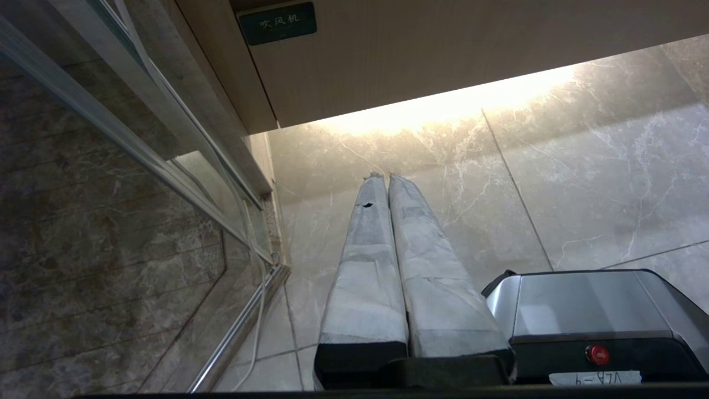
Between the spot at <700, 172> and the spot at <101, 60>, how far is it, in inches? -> About 45.8 inches, straight-line.
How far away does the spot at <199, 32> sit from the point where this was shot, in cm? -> 44.1 centimetres, roughly.
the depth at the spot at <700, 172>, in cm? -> I'd say 84.0 centimetres.
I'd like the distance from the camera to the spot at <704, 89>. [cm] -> Roughly 90.2 centimetres from the viewpoint.
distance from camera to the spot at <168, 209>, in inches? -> Roughly 31.9 inches.
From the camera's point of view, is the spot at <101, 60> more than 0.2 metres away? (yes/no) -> yes
